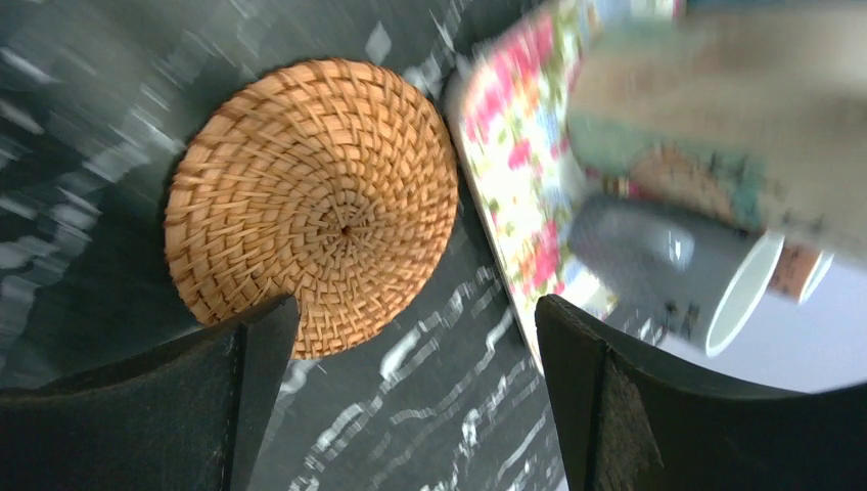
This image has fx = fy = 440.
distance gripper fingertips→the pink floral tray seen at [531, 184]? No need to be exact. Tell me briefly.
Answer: I estimate 10 cm.
